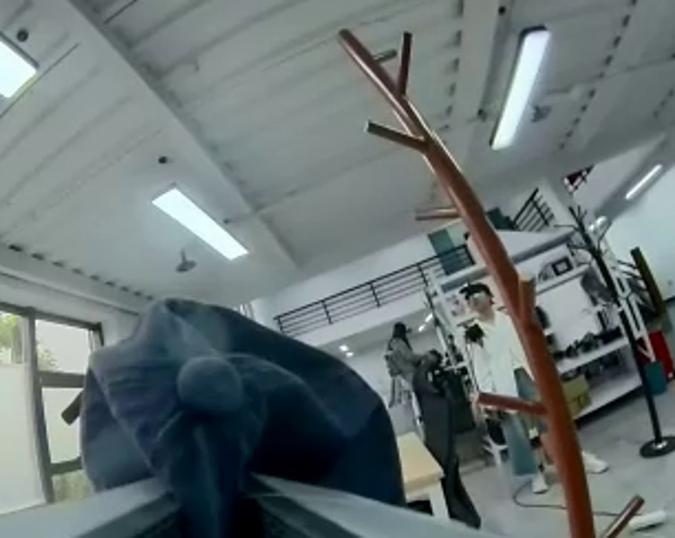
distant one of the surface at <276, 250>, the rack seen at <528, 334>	the surface at <276, 250>
